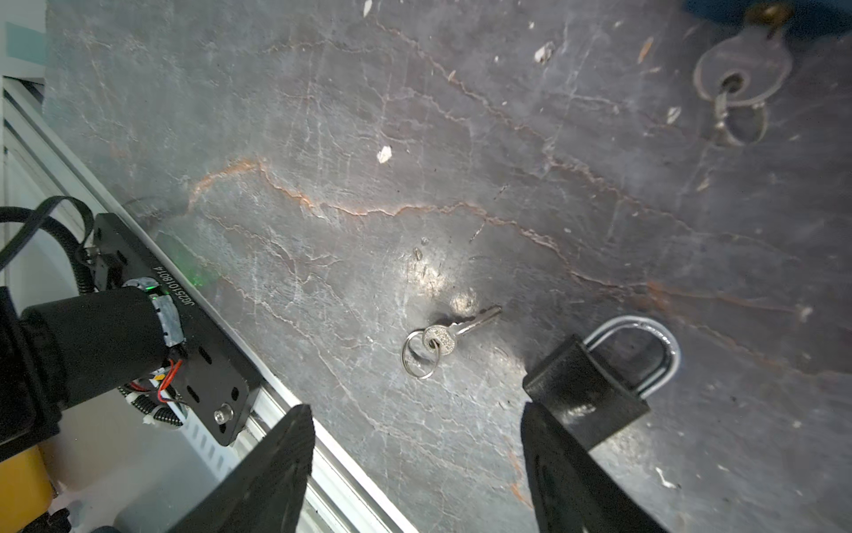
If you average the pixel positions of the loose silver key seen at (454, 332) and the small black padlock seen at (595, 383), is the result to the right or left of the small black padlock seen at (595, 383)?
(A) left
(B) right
A
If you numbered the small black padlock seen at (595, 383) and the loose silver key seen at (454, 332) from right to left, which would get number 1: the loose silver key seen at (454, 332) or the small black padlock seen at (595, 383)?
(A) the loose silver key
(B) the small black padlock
B
